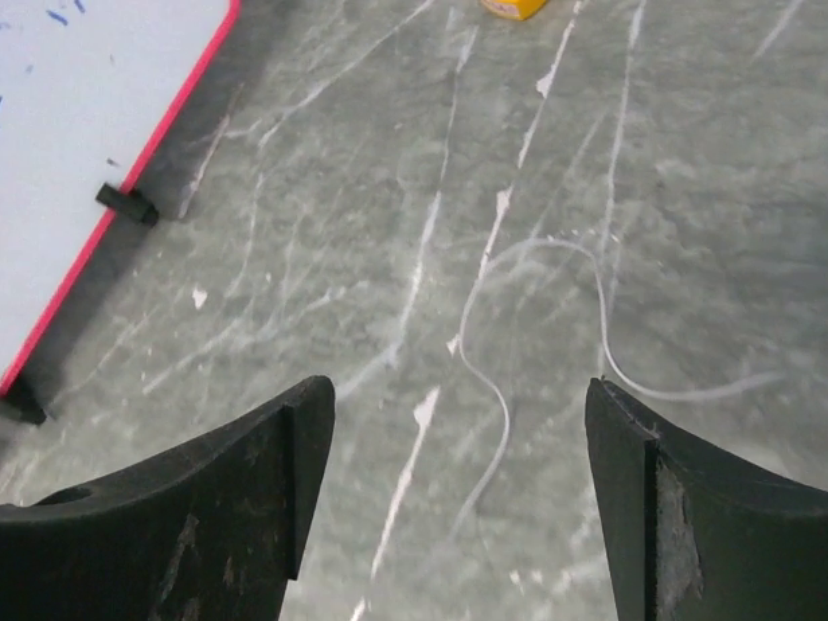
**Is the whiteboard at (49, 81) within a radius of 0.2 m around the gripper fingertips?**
Nope

